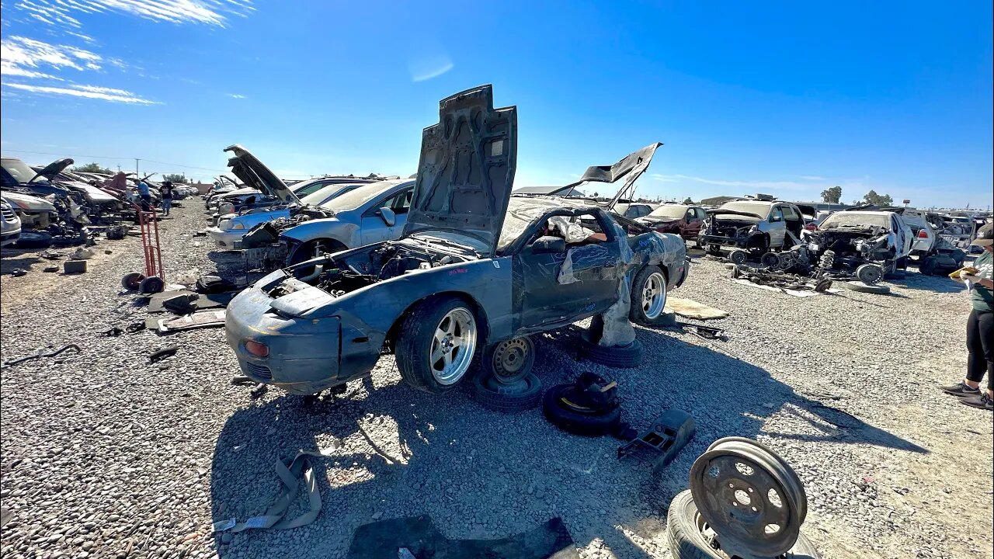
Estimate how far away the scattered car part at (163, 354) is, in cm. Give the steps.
Edges: (148, 358), (179, 347)
Physical size ≈ 33.0 cm
Apparent size = √((179 − 148)² + (358 − 347)²) = 33 px
Focal length ≈ 430 px
Depth = focal length × physical size / apparent size = 430 × 33.0 / 33 = 430.0 cm
